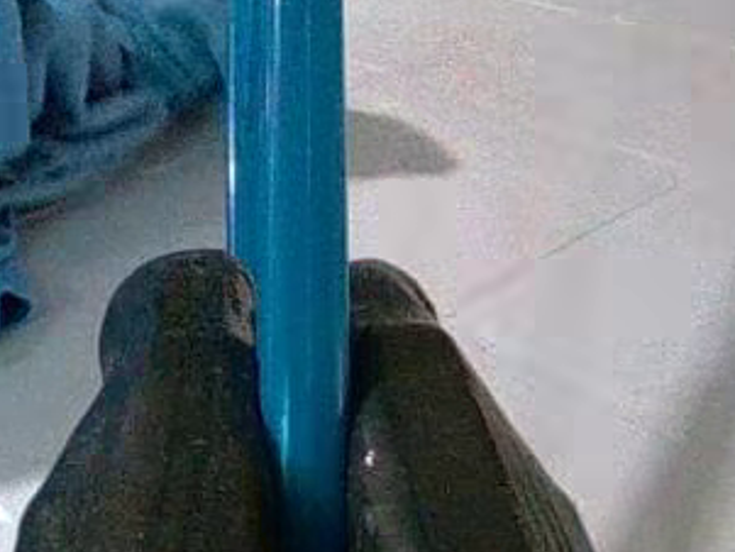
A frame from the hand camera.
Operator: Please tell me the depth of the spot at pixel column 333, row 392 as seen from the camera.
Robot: 70 mm
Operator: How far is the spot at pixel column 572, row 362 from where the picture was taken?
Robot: 210 mm
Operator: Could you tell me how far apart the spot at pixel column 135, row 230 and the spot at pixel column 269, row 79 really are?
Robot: 169 mm
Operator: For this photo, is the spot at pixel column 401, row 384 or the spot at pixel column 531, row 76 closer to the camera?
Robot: The spot at pixel column 401, row 384
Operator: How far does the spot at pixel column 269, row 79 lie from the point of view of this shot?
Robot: 78 mm
